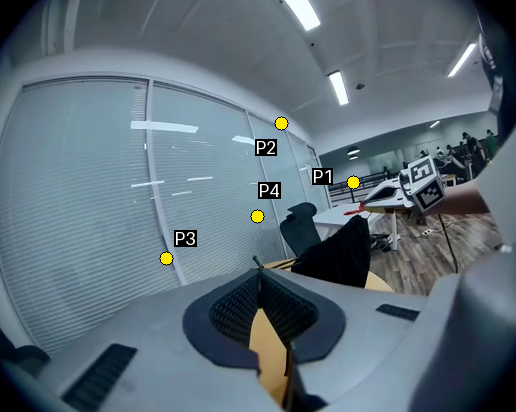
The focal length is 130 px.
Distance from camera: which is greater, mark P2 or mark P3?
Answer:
mark P2
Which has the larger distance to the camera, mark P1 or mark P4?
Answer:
mark P1
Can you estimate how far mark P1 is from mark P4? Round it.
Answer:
4.3 m
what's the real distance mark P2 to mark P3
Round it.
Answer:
2.6 m
